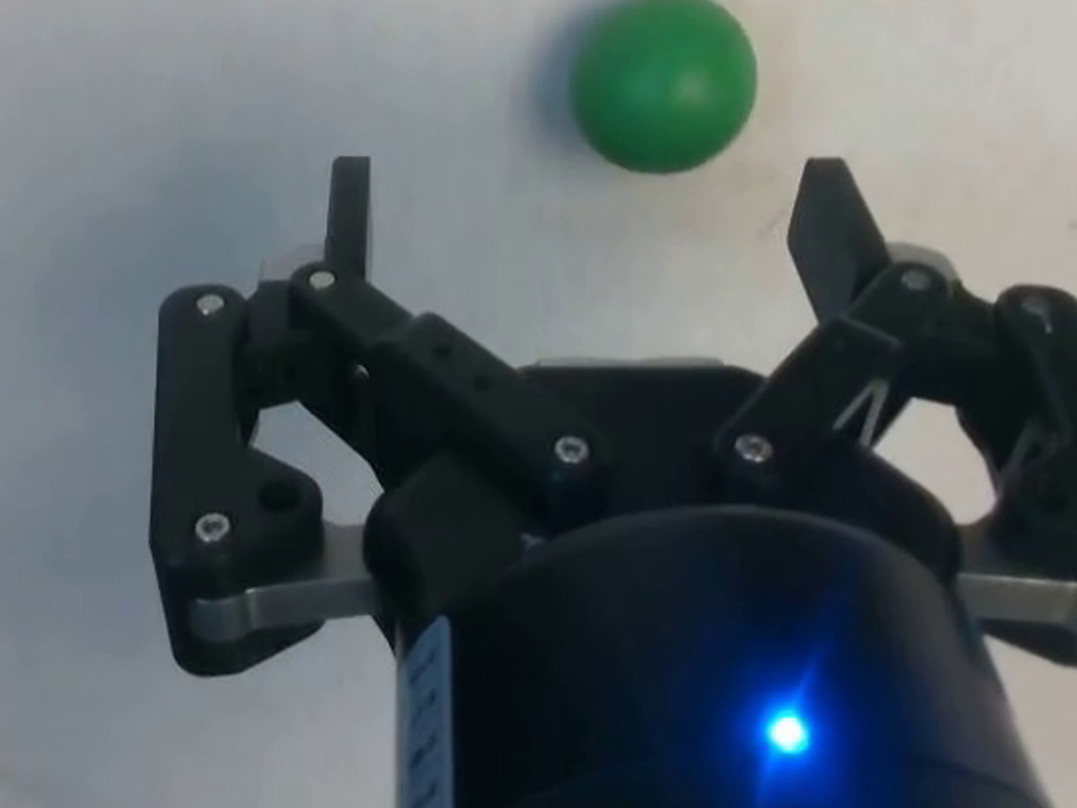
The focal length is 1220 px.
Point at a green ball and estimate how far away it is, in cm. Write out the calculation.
Position in the image: (666, 79)
Opposite edges: (568, 81), (757, 81)
Size in the image = 757 − 568 = 189 px
True size ≈ 4.4 cm
Distance = focal length × true size / size in the image = 1220 × 4.4 / 189 = 28.4 cm
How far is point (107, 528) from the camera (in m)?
0.425
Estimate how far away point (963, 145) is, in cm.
33.0
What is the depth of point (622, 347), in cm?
37.2
